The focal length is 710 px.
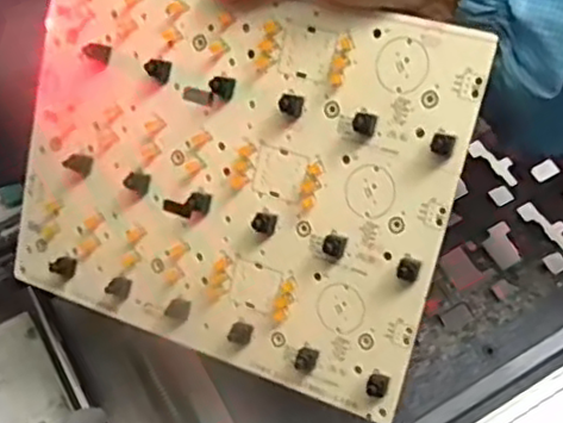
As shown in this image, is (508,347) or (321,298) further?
(508,347)

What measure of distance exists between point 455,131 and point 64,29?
19.8 cm

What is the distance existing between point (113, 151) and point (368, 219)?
133 mm

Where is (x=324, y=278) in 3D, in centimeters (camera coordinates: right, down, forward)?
(1.9, 2.9, 31.0)

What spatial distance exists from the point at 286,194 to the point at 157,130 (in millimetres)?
72

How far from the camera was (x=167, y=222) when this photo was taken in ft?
1.132

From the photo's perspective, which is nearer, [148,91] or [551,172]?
[148,91]

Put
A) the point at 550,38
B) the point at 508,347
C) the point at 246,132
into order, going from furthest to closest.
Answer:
the point at 508,347
the point at 246,132
the point at 550,38

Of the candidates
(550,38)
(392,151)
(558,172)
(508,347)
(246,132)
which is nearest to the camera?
(550,38)

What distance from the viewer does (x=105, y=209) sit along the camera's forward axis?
362 millimetres

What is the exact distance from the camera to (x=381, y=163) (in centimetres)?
29.6

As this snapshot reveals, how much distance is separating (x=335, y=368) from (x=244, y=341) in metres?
0.045

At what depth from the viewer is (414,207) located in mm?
290

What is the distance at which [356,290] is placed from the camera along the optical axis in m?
0.304

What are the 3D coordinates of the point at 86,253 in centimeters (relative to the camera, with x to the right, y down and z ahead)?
(-9.7, 2.1, 36.8)

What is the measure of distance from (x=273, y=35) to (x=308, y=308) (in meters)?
0.120

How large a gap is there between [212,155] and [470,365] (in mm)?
174

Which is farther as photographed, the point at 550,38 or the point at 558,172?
the point at 558,172

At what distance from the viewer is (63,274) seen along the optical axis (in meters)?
0.369

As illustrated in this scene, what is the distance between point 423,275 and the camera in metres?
0.291

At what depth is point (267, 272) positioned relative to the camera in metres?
0.323

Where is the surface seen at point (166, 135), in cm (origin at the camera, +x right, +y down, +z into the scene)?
(-5.3, -3.5, 34.2)

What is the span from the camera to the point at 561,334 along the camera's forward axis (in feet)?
1.204
